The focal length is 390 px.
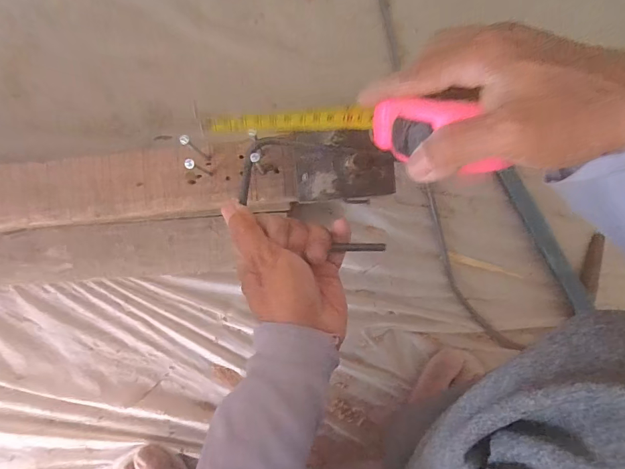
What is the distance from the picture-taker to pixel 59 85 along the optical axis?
0.445 m

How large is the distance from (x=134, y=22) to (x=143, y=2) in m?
0.023

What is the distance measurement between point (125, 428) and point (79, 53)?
0.426 m

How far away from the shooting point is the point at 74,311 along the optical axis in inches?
18.03

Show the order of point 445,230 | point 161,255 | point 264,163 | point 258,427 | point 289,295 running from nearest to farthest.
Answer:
point 258,427, point 289,295, point 264,163, point 161,255, point 445,230

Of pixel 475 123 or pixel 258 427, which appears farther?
pixel 258 427

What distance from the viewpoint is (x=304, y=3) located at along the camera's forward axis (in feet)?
1.458

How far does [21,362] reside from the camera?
46.2 centimetres

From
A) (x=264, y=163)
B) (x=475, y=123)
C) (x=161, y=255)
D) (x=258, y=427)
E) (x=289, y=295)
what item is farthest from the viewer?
(x=161, y=255)

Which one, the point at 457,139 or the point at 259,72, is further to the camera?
the point at 259,72

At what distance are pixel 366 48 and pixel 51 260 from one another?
16.18 inches

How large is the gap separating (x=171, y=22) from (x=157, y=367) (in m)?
0.392

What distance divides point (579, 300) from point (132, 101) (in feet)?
1.846

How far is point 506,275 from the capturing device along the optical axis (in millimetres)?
455

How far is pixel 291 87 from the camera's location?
0.454 m

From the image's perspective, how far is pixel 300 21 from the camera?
447mm

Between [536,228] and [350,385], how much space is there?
0.289 m

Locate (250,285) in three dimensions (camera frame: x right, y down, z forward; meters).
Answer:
(-0.043, 0.037, 0.281)

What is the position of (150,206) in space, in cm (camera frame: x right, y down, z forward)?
(-14.8, -2.6, 36.7)

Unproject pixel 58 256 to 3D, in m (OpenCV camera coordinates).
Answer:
(-0.261, 0.023, 0.417)

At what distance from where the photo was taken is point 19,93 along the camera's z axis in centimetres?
44.3

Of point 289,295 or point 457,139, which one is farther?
point 289,295

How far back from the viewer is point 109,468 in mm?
461
